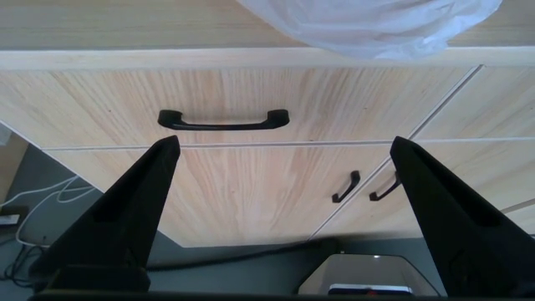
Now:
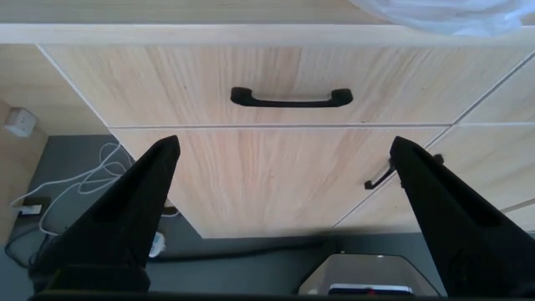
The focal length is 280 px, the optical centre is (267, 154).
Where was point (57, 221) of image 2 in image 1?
[34, 232]
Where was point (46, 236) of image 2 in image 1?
[23, 247]
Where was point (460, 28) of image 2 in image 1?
[379, 52]
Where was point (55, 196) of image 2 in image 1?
[33, 205]
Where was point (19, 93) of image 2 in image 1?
out of view
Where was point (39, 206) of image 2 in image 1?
[17, 216]
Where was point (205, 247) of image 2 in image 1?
[187, 255]
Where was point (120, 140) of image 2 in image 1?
[60, 160]
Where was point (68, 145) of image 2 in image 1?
hidden
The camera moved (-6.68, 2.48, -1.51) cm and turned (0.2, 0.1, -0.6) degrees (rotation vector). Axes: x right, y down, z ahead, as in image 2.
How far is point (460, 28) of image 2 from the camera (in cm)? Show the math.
Same point in image 1: (379, 52)
Lens distortion: small
Corrected for the turn = (379, 52) rotated by (-0.2, -0.1, 0.6) degrees = (379, 54)
Parallax in x = 379 − 460 = -81 px
Pixels from centre = 379 − 267 = 112 px
Depth = (focal length × move right − pixels from centre × move ahead) / parallax = (280 × (-6.68) − 112 × (-1.51)) / (-81) = (-1870.4 − (-169.12)) / (-81) = -1701.28 / (-81) = 21.0 cm
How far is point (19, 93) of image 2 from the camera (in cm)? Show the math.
Same point in image 1: out of view, so can't triangulate
Depth ≈ 87.2 cm
